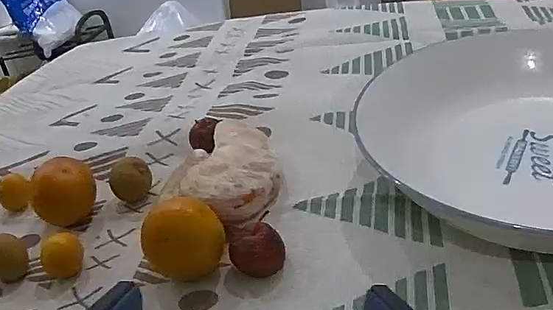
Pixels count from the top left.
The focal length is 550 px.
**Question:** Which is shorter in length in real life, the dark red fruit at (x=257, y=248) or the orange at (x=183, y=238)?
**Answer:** The dark red fruit.

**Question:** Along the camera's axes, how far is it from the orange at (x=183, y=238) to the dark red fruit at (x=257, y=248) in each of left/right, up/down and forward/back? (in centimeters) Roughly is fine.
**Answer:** 3 centimetres to the right; 0 centimetres down; 0 centimetres back.

